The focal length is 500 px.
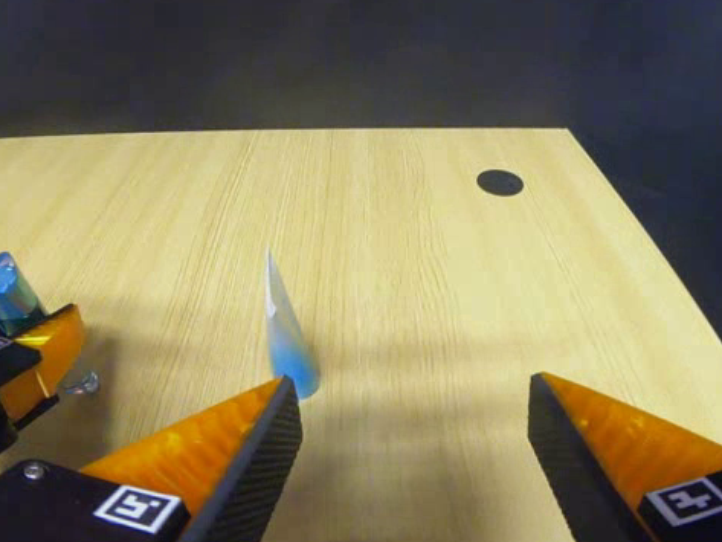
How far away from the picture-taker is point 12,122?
0.599 meters

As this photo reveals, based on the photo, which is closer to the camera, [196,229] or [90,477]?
[90,477]

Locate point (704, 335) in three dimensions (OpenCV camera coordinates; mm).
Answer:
(303, 83, 365)

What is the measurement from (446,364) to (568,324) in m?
0.115

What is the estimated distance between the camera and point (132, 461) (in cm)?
10.7

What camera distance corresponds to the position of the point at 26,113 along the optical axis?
1.931 feet

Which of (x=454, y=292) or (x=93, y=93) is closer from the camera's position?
(x=454, y=292)

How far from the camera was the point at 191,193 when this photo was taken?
1.750 ft

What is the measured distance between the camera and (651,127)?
609 mm

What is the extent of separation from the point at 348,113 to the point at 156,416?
47.7 cm

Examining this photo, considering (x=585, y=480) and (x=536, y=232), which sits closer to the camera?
(x=585, y=480)

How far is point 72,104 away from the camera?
1.904 ft

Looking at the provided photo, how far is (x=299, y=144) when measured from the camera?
0.613 metres

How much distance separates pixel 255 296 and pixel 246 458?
0.315m

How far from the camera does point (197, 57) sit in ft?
1.751

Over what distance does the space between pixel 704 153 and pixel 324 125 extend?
0.535m

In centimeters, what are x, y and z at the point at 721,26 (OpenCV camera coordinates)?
(48.8, -34.6, 45.1)

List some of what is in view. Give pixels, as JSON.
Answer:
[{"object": "tube", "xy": [289, 329]}]
